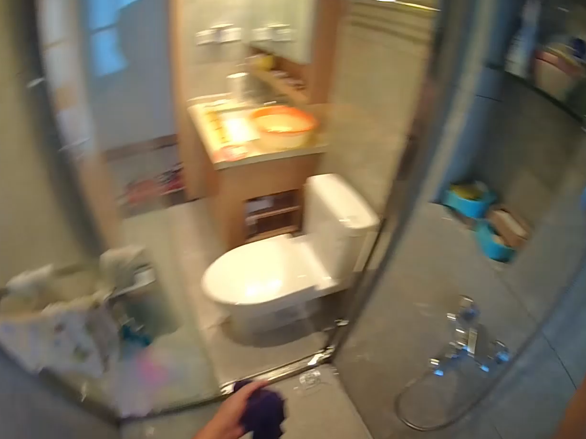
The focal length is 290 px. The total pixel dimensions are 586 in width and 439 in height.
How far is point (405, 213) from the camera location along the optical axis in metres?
0.788

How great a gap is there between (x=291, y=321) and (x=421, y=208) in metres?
1.017

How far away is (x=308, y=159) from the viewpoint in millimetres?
1514

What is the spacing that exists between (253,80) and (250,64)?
0.106 meters

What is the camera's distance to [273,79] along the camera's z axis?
1522 mm

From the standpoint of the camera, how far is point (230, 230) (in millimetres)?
1873

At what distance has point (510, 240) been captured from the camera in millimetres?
528

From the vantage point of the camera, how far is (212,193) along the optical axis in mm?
2041

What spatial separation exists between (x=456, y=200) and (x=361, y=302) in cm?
55.6

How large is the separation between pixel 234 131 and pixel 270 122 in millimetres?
196

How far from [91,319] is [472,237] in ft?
2.739

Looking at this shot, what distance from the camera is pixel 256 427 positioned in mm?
412

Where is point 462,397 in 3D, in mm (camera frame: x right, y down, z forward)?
(513, 513, 638)

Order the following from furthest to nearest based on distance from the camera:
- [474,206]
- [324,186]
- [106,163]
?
[106,163] → [324,186] → [474,206]

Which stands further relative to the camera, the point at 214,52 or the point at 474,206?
the point at 214,52

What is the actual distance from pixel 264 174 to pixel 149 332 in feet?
3.747

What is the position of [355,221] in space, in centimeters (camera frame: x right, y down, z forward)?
(24.5, 0.8, 114.0)

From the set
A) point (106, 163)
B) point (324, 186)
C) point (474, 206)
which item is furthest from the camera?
point (106, 163)

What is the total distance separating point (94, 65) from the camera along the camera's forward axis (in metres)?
1.172

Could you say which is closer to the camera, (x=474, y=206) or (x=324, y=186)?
(x=474, y=206)

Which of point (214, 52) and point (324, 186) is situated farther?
point (214, 52)

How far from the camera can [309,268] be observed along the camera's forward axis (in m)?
1.534

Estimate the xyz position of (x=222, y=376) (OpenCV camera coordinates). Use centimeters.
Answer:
(-34.2, 77.0, 126.3)
